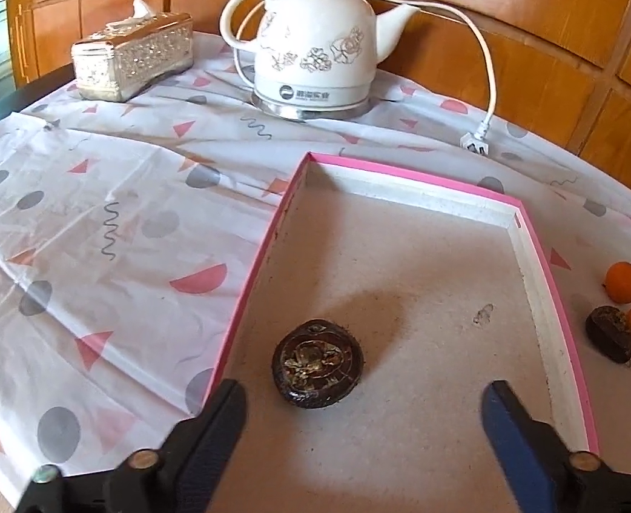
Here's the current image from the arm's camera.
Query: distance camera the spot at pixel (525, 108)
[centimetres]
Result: The depth is 42.1 cm.
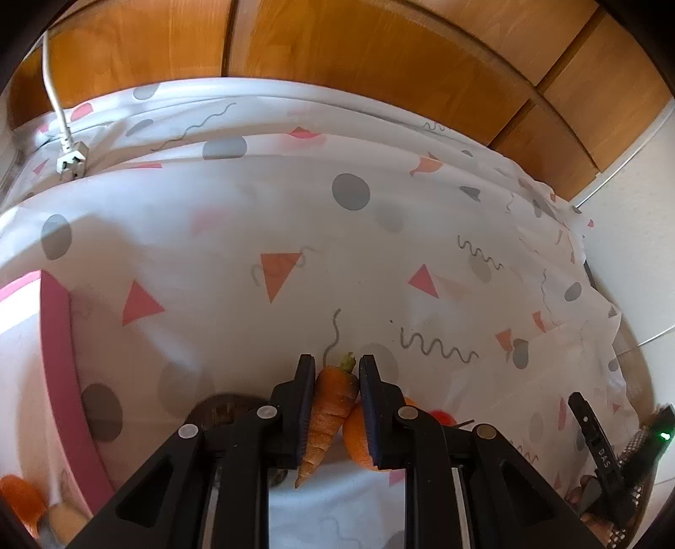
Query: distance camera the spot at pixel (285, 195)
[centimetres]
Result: The depth is 16.6 cm.
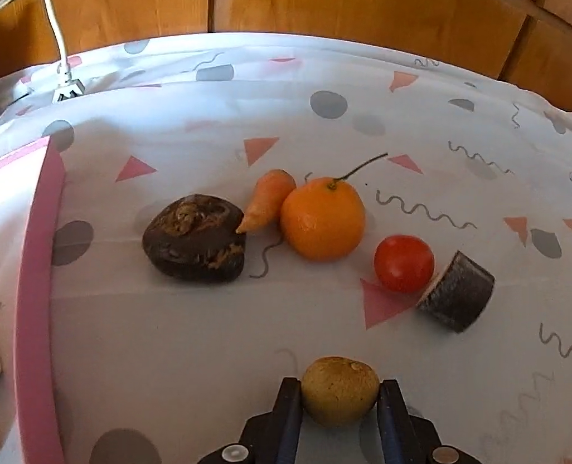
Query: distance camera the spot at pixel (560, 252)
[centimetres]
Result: The depth is 19.3 cm.
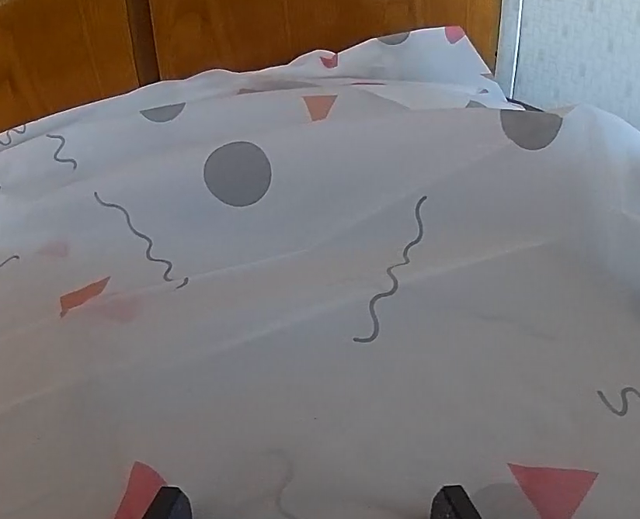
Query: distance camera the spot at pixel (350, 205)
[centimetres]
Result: The depth is 21.4 cm.
